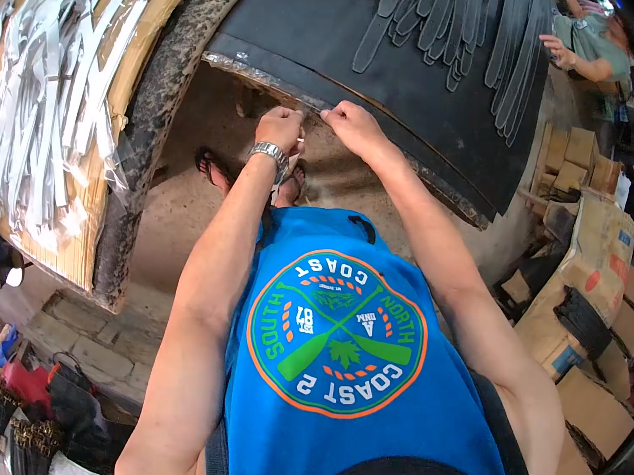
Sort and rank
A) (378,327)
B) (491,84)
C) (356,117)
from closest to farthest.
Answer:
1. (378,327)
2. (356,117)
3. (491,84)

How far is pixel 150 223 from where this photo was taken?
114.4 cm

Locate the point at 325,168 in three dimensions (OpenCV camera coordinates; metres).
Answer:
(0.043, -0.325, 1.200)

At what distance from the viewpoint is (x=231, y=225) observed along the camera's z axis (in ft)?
1.018

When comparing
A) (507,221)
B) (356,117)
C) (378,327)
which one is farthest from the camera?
(507,221)

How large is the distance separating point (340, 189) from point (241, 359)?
1.127 m

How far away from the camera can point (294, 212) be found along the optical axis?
53.7 centimetres

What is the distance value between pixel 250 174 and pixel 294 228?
164mm

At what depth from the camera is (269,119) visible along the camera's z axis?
0.368 metres

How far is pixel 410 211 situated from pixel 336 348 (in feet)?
0.712

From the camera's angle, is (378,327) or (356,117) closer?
(378,327)

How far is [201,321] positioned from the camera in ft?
0.855

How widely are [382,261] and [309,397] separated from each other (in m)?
0.206

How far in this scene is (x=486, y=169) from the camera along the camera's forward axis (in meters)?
0.516

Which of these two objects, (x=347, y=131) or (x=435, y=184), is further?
(x=435, y=184)

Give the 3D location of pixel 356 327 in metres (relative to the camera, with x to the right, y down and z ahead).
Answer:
(0.042, 0.094, 0.258)

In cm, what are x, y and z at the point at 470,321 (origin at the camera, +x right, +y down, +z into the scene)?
(18.4, 9.6, 25.8)

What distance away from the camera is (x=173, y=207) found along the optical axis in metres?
1.150

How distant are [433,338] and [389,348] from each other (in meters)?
0.044

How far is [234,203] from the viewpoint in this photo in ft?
1.032

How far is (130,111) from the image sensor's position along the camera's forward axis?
32.9cm

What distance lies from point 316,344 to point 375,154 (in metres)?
0.260
